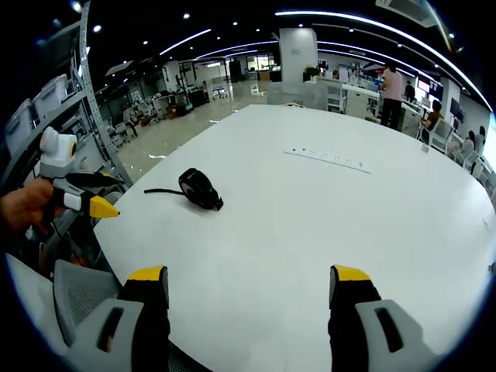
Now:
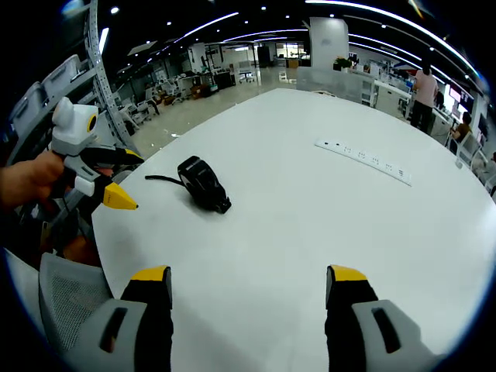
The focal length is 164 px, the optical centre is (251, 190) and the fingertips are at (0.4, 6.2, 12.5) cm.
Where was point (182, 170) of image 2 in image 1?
[184, 179]
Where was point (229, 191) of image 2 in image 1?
[220, 194]
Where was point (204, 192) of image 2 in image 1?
[203, 195]
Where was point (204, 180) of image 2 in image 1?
[202, 185]
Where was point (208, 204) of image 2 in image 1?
[206, 205]
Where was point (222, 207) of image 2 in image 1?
[217, 205]
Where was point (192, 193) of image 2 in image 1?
[191, 199]
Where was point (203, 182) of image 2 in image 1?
[201, 187]
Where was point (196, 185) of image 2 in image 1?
[196, 190]
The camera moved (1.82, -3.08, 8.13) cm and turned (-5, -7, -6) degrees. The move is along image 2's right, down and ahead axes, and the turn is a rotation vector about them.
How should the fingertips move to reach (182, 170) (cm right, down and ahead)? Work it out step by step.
Match in image 1: (184, 179)
Lens distortion: small
With the camera's turn undone = (184, 179) rotated by (5, 7, 6) degrees = (208, 160)
Parallax in x = 208 - 182 = 26 px
Pixels from centre = 208 - 251 = -43 px
Depth = (focal length · move right - pixels from centre · move ahead) / parallax = (164 · 1.82 - (-43) · 8.13) / 26 = (298.48 - (-349.59)) / 26 = 648.07 / 26 = 24.9 cm
Right of the camera ≈ -11.3 cm
Down from the camera ≈ -3.2 cm
Offset = (right, down, depth) - fingertips = (-11.3, -3.2, 24.9) - (0.4, 6.2, 12.5) = (-11.7, -9.4, 12.4) cm
Between the fingers? no
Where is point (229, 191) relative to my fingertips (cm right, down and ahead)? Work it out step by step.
Match in image 1: (220, 194)
Lens distortion: too large to triangulate
Depth by eye ≈ 31.9 cm
Right of the camera = (x - centre x) · depth / focal length = (229 - 251) · 31.9 / 164 = -4.3 cm
Down from the camera = (y - centre y) · depth / focal length = (191 - 190) · 31.9 / 164 = 0.2 cm
Offset = (right, down, depth) - fingertips = (-4.3, 0.2, 31.9) - (0.4, 6.2, 12.5) = (-4.7, -6.0, 19.4) cm
Between the fingers? no
